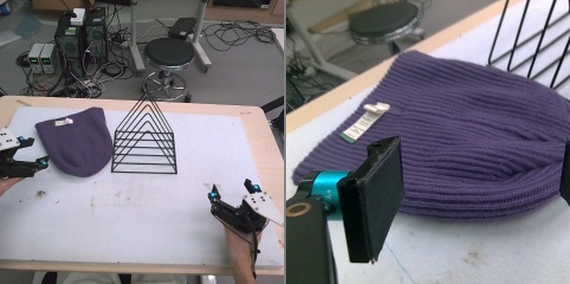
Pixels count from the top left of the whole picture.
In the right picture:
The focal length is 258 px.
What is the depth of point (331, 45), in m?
2.019
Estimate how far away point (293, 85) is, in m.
1.477
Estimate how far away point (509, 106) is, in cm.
26.4
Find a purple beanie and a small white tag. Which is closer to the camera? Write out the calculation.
Purple beanie: pixel (467, 147), depth ~ 22.3 cm
Small white tag: pixel (366, 121), depth ~ 28.0 cm
Compare the depths: 22.3 < 28.0
Closer: purple beanie
